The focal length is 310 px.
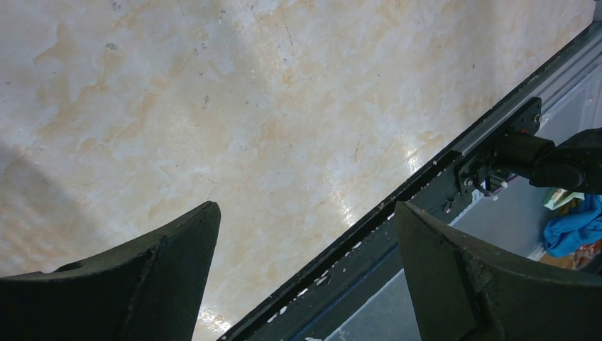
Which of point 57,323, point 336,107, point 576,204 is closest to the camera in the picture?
point 57,323

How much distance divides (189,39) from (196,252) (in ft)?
0.536

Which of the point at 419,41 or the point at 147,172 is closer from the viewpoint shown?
the point at 147,172

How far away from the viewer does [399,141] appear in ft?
1.220

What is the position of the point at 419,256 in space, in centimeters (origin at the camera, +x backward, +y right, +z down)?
(-11.7, 4.3, 3.3)

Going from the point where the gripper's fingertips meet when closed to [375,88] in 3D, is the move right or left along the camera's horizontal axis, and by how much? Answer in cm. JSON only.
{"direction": "right", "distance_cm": 7.2}

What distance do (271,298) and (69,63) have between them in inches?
12.00

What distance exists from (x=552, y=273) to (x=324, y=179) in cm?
26.9

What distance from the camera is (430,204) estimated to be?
456mm

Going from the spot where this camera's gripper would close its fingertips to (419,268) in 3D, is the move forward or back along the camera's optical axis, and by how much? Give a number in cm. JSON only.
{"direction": "back", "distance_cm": 3.3}

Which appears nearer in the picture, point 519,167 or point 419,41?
point 419,41

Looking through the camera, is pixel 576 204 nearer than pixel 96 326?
No

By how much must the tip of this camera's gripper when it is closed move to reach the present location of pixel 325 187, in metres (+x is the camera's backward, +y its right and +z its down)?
(-0.190, 0.021, -0.001)

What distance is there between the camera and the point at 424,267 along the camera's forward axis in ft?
0.367

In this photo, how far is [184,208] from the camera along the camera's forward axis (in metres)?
0.265

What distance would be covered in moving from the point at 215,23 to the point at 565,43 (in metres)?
0.552

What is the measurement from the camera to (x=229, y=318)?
0.344m

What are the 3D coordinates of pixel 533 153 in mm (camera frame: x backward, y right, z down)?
(-426, 319, -24)

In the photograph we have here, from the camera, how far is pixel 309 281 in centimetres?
39.1

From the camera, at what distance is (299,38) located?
25.7cm

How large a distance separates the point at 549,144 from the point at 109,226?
539mm

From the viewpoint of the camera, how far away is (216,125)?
0.823 feet

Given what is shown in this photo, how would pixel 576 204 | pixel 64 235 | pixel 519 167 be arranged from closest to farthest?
pixel 64 235
pixel 519 167
pixel 576 204

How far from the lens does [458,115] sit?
41.3 centimetres

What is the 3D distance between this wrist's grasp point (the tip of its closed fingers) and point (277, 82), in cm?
15.0

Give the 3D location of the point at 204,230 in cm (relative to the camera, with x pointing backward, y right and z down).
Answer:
(-12.8, -4.3, 2.5)

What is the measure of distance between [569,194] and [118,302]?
90.4 cm
